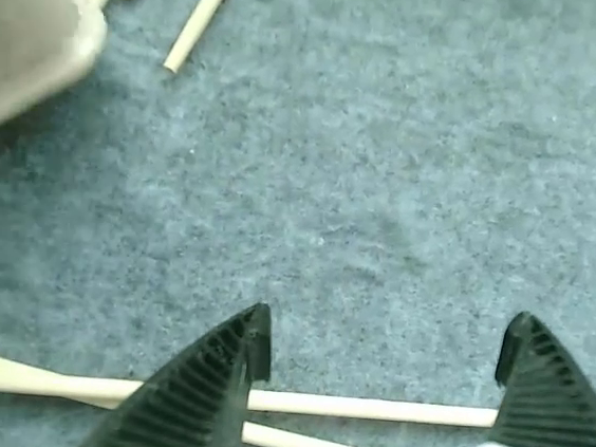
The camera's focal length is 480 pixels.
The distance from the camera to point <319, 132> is 17.3 cm.
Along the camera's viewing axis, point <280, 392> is 15.8 cm out.
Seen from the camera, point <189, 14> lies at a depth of 17.4 cm.
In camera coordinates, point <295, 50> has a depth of 17.7 cm.
